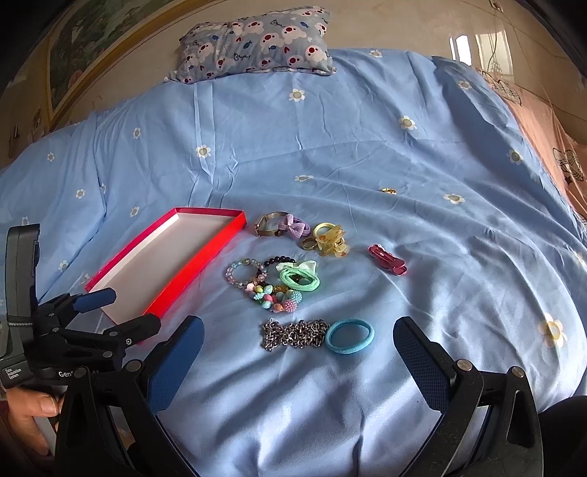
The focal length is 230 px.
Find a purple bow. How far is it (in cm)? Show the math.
Pixel: (296, 226)
Edges: (281, 219), (309, 234)
Apparent size = √((309 - 281)² + (234 - 219)²) = 32 px
Real size ≈ 5.0 cm
Depth = focal length × real size / apparent size = 230 × 5.0 / 32 = 35.9 cm
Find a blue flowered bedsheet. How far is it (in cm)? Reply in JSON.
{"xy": [490, 242], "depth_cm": 23.0}
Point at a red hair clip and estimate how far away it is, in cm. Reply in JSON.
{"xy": [396, 265], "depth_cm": 23.5}
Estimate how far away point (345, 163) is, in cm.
51.9
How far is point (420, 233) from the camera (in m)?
0.281
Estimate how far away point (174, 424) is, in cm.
12.9
